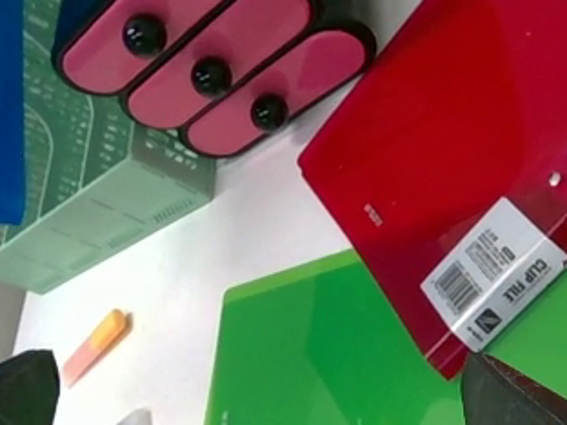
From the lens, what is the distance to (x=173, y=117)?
1.931 feet

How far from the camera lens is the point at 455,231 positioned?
0.422 m

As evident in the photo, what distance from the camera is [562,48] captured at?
41.9 cm

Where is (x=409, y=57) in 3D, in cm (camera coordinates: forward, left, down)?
(52.1, -9.0, -11.0)

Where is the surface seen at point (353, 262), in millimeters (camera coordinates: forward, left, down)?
(485, -47, 35)

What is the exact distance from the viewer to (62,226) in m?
0.699

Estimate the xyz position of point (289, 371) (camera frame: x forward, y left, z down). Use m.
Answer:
(0.487, -0.004, 0.110)

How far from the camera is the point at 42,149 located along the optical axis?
75.3cm

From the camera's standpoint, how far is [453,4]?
0.508 meters

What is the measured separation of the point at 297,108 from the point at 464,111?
162mm

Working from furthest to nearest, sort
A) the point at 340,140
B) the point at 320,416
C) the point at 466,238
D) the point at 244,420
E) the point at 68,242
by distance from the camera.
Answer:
the point at 68,242, the point at 340,140, the point at 244,420, the point at 320,416, the point at 466,238

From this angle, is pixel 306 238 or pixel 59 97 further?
pixel 59 97

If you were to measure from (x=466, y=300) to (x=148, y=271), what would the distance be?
37.7 cm

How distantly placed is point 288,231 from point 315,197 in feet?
0.112

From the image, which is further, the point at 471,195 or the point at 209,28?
the point at 209,28

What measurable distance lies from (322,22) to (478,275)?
0.728 feet

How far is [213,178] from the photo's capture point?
65.6cm

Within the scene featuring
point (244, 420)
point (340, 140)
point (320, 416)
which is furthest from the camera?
point (340, 140)

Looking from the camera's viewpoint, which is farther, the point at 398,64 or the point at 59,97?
the point at 59,97

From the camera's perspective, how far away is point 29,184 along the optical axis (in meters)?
0.740

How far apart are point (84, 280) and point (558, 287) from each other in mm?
552

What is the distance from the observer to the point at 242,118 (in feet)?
1.946

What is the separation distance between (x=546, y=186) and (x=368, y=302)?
0.443ft
